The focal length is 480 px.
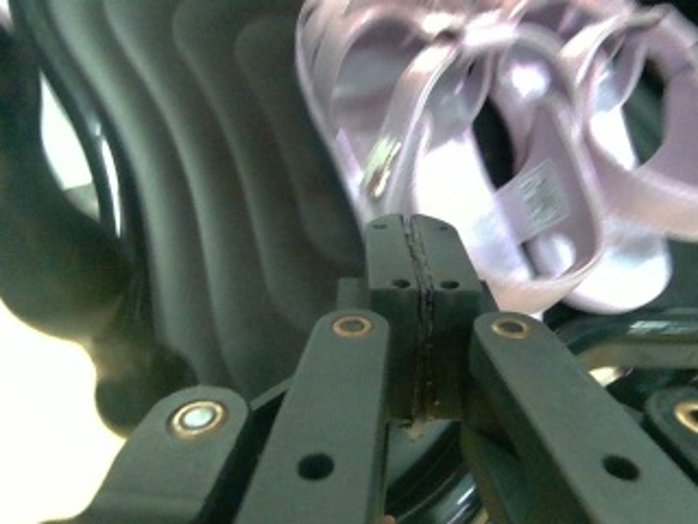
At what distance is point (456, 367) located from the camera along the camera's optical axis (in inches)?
3.46

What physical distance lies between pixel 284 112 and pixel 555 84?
105 millimetres

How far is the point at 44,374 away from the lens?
30.8 cm

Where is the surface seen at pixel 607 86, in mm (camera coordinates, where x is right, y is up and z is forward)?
(116, 79, 205)

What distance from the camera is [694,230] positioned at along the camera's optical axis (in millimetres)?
129

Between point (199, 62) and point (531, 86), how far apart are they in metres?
0.134

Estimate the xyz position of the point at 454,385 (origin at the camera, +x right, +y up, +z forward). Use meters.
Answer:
(0.020, -0.023, 0.089)

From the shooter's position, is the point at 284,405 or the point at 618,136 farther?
the point at 618,136

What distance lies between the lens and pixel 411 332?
87 millimetres

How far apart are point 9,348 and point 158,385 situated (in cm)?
24.2

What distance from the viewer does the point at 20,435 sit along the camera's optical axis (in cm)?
27.7

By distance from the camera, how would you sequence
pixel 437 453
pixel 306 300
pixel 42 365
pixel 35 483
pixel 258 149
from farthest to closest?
pixel 42 365 > pixel 35 483 > pixel 258 149 > pixel 306 300 > pixel 437 453

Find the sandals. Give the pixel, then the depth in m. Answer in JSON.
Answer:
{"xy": [568, 164], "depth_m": 0.142}

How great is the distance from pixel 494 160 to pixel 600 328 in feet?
0.249

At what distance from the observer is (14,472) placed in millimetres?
262

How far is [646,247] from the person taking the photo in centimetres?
16.5

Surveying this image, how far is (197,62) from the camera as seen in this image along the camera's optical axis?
201mm

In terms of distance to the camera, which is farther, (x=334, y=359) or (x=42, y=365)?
(x=42, y=365)
